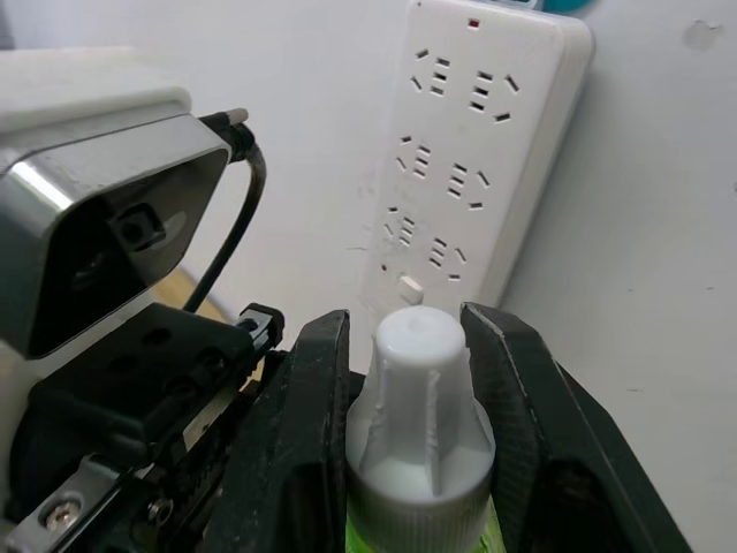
**Question:** Out of the white cap at column 420, row 398 and pixel column 187, row 431, which one is the farther away?
**Answer:** Pixel column 187, row 431 is further.

**Question:** How much depth separates pixel column 31, row 419 from pixel column 568, row 229?
**Answer:** 11.6 centimeters, approximately.

**Question:** Estimate the distance from the camera to pixel column 445, row 139.
**Answer:** Its depth is about 22.0 centimeters.

**Question:** how far past pixel column 37, row 234 is pixel column 673, row 325, depth-wise
**Answer:** Close to 12.6 centimeters.

**Question:** Tell me how far it is between the white cap at column 420, row 398 and pixel column 37, row 234.
**Answer:** That's roughly 6.4 centimeters.

**Question:** What distance separates pixel column 465, row 404 from the camera?
**Answer:** Maybe 7.4 centimeters.

